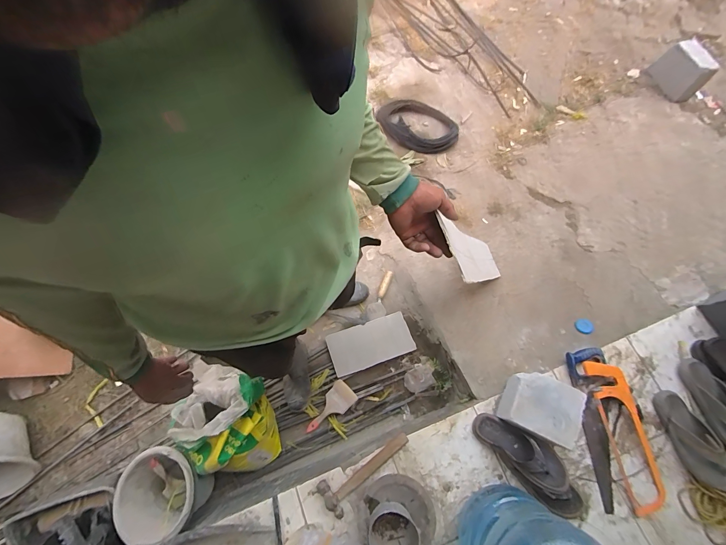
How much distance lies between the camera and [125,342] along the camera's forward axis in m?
0.475

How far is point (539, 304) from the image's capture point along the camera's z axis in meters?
1.209

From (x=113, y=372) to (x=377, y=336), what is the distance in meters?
0.916

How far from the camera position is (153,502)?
3.391ft

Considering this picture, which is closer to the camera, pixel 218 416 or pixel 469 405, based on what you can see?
pixel 218 416

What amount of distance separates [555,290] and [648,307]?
1.044 feet

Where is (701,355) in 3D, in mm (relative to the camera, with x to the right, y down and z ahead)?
(1121, 276, 1075)

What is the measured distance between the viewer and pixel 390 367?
4.182 feet

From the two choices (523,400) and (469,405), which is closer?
(523,400)

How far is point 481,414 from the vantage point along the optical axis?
3.380ft

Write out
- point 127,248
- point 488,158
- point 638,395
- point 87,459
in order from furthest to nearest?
point 488,158 → point 87,459 → point 638,395 → point 127,248

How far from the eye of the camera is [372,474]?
961 mm

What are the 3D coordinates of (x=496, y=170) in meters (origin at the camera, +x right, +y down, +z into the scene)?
(0.650, -0.498, 1.581)

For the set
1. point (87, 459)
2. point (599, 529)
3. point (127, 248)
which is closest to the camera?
point (127, 248)

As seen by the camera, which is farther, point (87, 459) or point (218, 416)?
point (87, 459)

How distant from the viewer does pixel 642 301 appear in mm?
1191

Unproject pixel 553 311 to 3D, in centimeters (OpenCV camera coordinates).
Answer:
(69.8, 14.1, 119.2)

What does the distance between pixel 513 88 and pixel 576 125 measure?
15.28 inches

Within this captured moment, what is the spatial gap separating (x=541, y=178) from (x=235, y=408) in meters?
1.612

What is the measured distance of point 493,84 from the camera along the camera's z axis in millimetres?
1793

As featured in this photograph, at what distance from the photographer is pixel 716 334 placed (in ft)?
3.642

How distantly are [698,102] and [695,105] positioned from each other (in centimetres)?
3.2

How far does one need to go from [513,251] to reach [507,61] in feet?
3.900
